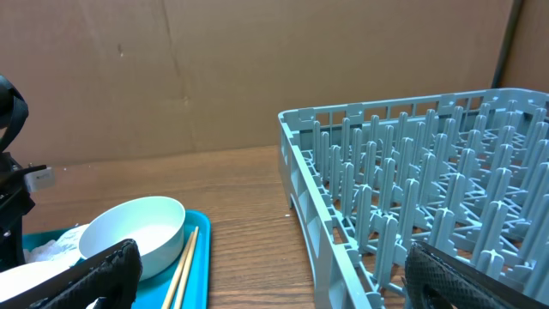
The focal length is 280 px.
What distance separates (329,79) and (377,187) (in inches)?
10.27

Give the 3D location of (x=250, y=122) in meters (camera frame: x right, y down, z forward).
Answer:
(-0.046, -0.067, 0.608)

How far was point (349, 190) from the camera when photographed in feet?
1.13

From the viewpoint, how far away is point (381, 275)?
0.886 ft

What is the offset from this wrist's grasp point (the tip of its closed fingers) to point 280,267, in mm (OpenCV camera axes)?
(10, 97, 227)

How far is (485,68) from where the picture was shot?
0.58 meters

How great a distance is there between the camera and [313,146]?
509mm

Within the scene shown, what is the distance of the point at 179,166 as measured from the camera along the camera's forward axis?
0.58 metres

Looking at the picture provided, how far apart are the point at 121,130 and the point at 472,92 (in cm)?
70.3

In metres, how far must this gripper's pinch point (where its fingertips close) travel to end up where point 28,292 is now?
0.06

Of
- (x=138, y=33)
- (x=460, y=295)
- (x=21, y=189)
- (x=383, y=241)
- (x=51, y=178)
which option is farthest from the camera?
(x=138, y=33)

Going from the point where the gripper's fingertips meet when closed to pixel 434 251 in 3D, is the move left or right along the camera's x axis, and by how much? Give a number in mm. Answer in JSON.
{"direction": "right", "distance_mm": 48}

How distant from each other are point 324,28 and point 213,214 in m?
0.40

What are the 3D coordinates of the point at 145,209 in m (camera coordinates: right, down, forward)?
(-0.175, 0.078, 0.383)

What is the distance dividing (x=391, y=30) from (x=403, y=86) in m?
0.12

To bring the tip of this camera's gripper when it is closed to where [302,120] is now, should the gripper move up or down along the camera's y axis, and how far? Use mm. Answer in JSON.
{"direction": "up", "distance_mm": 95}

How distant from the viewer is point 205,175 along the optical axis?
1.754 ft

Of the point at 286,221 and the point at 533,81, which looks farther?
the point at 533,81

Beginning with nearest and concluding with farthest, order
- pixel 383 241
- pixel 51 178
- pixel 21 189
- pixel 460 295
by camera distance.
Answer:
pixel 460 295, pixel 383 241, pixel 21 189, pixel 51 178

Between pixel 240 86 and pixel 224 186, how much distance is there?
213mm

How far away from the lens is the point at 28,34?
1.665ft

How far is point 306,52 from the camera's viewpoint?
0.55 m

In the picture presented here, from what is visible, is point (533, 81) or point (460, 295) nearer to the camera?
point (460, 295)

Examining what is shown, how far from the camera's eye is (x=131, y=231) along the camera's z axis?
0.37 m

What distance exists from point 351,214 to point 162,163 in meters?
0.42

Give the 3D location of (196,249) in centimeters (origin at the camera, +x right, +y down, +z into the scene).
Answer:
(-9.5, 11.9, 34.5)

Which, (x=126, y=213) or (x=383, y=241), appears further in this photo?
(x=126, y=213)
